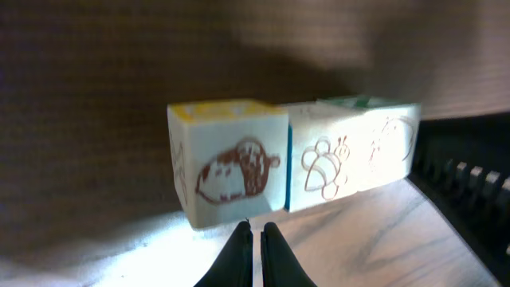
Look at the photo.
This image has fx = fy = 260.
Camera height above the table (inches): 3.5
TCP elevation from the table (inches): 0.7
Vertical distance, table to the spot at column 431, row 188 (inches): 1.4
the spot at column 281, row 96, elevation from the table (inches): 0.0
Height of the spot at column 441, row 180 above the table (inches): 1.4
